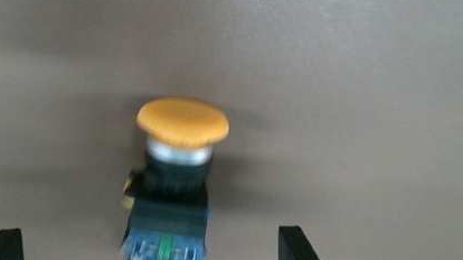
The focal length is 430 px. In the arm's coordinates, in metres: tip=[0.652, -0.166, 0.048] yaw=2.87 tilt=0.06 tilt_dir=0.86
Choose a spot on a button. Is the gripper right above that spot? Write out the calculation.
Button: pixel (173, 193)
Going straight down, the gripper lands at: (155, 206)
Error right in the image ≈ 0.008 m
Error up in the image ≈ 0.003 m
Image right, in the arm's axes = (cos(yaw), sin(yaw)) = (cos(2.87), sin(2.87)) = (-0.963, 0.268)
Image up, in the arm's axes = (-sin(yaw), cos(yaw)) = (-0.268, -0.963)
Move = error right × image right + error up × image up = 0.008 × (-0.963, 0.268) + 0.003 × (-0.268, -0.963) = (-0.009, -0.001) m
Target = tip + move = (0.652, -0.166) + (-0.009, -0.001) = (0.643, -0.167) m
Distance to move = √((-0.009)² + (-0.001)²) = 0.009 m
Lined up (within 0.02 m)? 0.009 < 0.02, so yes
